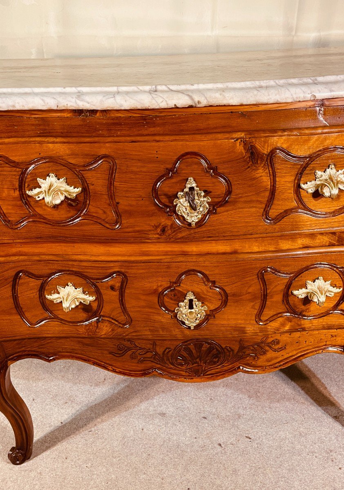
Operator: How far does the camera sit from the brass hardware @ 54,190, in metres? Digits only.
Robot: 1.42
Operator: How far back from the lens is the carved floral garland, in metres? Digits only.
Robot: 1.61
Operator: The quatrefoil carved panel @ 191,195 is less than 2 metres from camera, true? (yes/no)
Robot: yes
